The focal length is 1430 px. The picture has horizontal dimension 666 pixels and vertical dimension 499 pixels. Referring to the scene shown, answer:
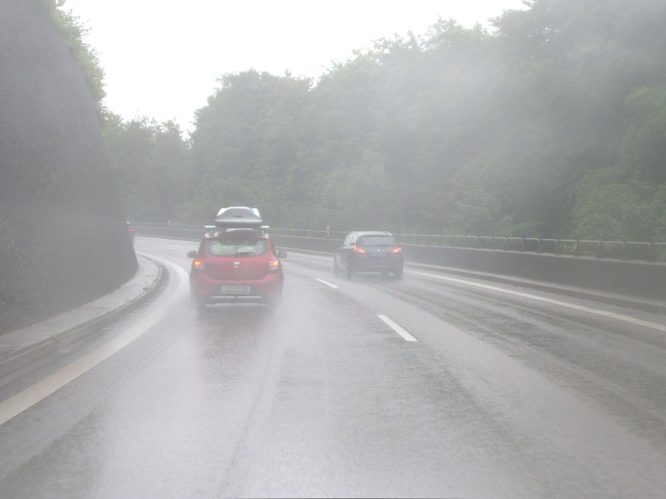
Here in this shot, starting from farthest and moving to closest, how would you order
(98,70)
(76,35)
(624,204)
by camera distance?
(624,204), (98,70), (76,35)

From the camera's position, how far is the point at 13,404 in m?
12.4

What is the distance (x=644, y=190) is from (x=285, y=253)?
24071 millimetres

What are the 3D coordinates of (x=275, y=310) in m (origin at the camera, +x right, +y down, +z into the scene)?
(-1.00, 1.06, 24.86)

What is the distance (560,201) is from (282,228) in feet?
153

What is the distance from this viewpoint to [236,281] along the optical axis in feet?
81.7

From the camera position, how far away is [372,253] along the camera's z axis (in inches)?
1712

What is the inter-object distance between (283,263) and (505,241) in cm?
4064

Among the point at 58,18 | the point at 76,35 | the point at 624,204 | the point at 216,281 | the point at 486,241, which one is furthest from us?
the point at 486,241

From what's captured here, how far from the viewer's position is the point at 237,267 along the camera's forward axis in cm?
2489

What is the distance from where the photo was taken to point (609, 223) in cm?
4820

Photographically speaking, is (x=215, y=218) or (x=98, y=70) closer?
(x=215, y=218)

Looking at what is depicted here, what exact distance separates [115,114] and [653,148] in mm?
22862

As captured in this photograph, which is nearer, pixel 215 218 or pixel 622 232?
pixel 215 218

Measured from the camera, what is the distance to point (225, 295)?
980 inches

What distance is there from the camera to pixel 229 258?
81.4 ft

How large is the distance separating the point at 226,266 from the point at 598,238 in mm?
30918

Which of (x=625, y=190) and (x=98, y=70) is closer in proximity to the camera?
(x=98, y=70)

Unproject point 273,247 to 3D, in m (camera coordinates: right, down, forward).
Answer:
(-1.04, -0.03, 25.14)

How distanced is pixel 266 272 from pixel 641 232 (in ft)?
74.8

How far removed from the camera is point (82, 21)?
39.9 m

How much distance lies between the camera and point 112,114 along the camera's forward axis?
59813mm

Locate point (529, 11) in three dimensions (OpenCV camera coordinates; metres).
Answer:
(10.50, -12.64, 76.22)
